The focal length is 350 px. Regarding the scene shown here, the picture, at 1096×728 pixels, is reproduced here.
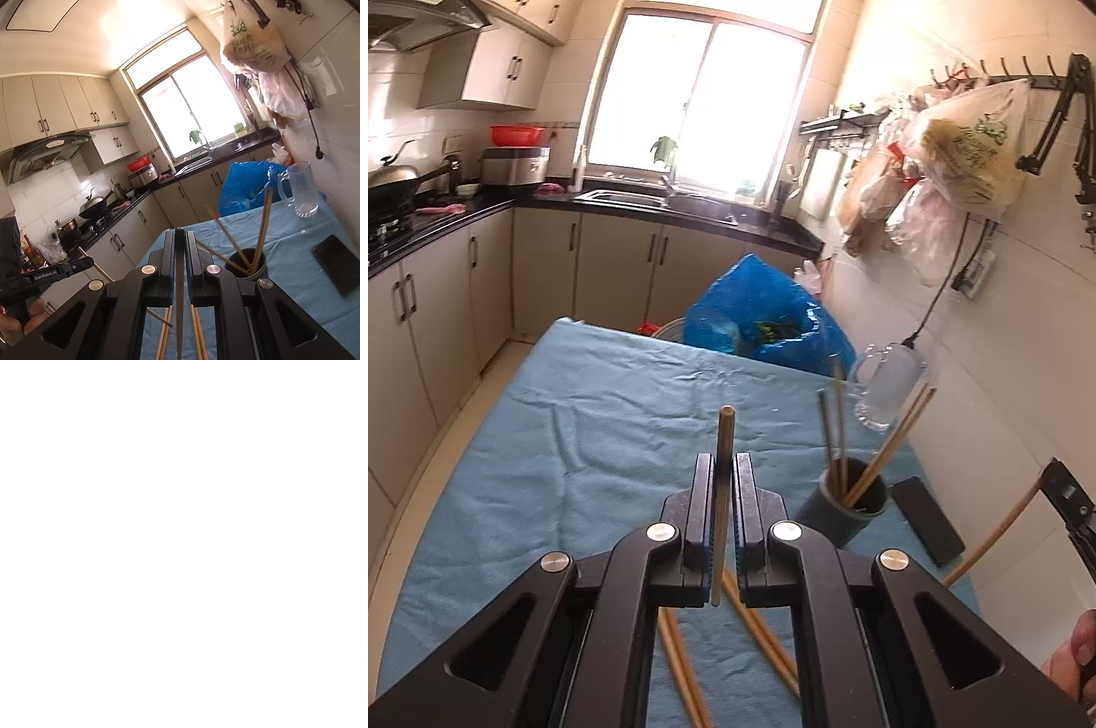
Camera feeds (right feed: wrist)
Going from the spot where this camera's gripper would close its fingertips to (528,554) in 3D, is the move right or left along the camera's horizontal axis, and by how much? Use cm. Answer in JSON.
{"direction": "left", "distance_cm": 19.6}

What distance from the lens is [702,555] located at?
0.238 ft

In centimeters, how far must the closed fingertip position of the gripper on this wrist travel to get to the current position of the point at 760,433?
38.9

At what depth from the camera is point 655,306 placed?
5.179 ft

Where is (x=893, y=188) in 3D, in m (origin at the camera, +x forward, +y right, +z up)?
(0.840, 0.477, 0.520)

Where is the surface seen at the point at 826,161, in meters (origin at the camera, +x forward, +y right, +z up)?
(1.457, 0.470, 1.010)

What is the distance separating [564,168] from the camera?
1.60m

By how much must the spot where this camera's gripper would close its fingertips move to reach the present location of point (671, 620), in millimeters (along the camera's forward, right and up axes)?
(121, -52, -197)

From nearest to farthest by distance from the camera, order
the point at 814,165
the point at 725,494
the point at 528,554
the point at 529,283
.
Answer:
the point at 725,494 → the point at 528,554 → the point at 529,283 → the point at 814,165

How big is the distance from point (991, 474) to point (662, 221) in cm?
142.9

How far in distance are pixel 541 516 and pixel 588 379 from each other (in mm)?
243

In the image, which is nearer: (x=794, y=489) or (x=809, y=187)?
(x=794, y=489)

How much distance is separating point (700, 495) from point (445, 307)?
1323 mm

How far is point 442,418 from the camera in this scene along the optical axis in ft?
3.24

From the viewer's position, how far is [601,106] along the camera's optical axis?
1519 mm

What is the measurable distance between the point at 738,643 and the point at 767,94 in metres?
2.26

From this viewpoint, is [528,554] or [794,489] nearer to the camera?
[528,554]

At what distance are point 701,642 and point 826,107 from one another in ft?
7.35

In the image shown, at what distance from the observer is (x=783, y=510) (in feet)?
0.29

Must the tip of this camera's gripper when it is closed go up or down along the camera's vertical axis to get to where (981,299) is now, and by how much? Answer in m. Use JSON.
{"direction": "up", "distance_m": 0.179}

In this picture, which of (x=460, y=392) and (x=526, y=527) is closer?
(x=526, y=527)

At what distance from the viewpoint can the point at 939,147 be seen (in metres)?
0.47

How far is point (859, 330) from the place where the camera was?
107.1 cm

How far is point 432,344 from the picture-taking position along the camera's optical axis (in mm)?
860

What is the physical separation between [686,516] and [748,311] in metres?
0.84

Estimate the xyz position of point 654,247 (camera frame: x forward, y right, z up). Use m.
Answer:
(1.424, -0.340, 0.514)

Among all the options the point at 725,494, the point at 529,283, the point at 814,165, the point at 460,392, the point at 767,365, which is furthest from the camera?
the point at 814,165
